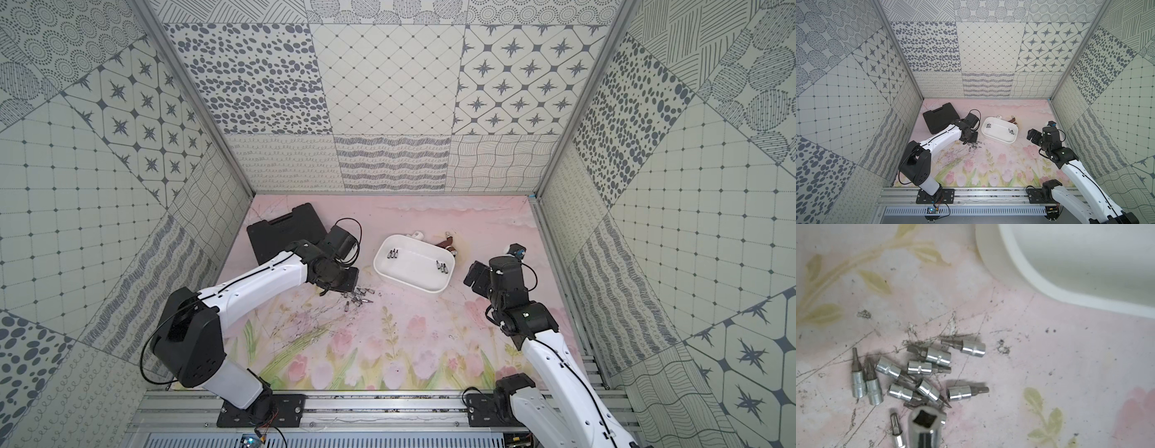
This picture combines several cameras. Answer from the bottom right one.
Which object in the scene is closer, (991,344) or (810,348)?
(810,348)

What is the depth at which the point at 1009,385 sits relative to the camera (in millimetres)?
199

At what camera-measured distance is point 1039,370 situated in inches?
8.09

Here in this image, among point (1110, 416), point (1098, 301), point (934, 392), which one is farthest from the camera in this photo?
point (1110, 416)

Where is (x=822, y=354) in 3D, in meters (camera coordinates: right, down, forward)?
(-0.111, 0.013, 0.146)

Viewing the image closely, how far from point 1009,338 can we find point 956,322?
4.6cm

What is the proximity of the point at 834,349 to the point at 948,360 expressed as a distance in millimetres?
84

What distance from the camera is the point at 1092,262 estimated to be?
20.4cm

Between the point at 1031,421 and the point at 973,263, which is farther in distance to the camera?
the point at 1031,421

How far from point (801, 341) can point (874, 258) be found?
7.7cm

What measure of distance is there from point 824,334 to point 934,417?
0.118 metres

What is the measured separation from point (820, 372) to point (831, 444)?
5.6 centimetres

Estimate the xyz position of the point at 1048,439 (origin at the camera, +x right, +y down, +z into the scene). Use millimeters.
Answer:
(61, 86, 217)

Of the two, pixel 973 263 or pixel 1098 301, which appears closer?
pixel 1098 301

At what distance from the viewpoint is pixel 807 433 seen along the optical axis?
148 millimetres

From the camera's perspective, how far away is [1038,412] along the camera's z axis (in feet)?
0.691

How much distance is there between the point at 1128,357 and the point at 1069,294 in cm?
14.1

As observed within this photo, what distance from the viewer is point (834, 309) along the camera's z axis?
14.6 centimetres

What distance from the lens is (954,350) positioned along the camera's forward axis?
7.07 inches

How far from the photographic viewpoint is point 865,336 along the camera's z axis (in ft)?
0.509

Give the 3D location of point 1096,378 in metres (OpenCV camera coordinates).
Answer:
(0.100, 0.035, 0.224)

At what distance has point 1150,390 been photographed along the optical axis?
0.801 ft

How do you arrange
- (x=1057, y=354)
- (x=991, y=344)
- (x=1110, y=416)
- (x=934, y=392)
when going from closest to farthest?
1. (x=934, y=392)
2. (x=991, y=344)
3. (x=1057, y=354)
4. (x=1110, y=416)
